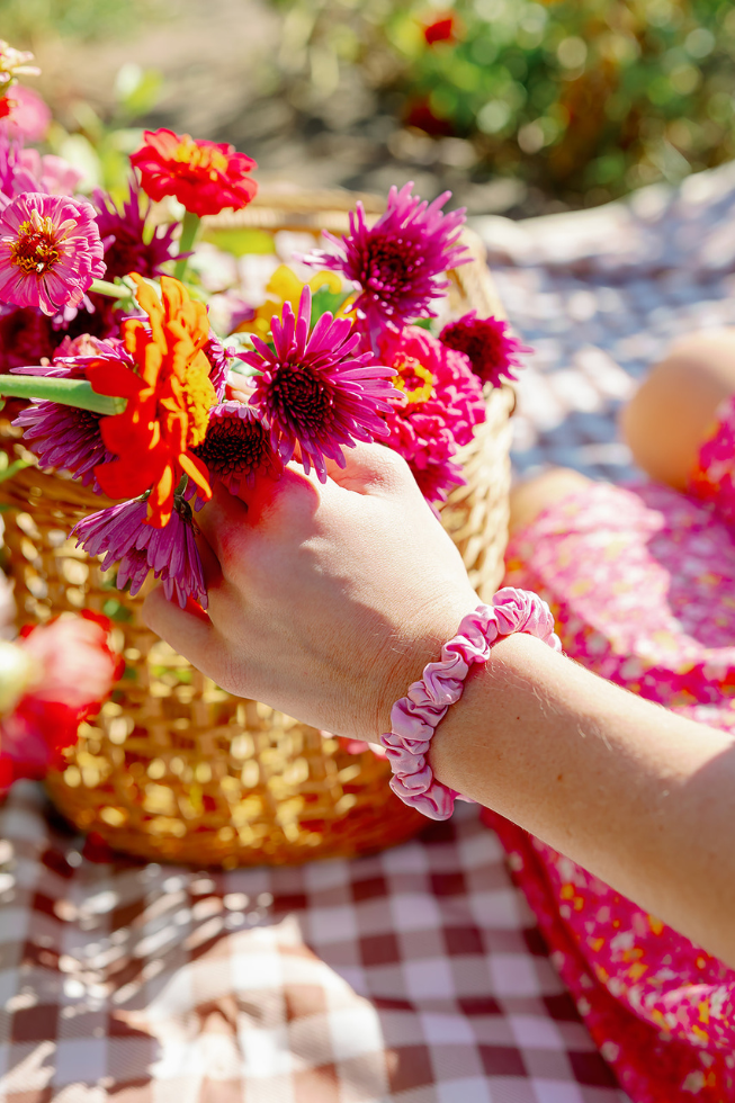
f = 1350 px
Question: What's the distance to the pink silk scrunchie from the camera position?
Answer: 15.5 inches

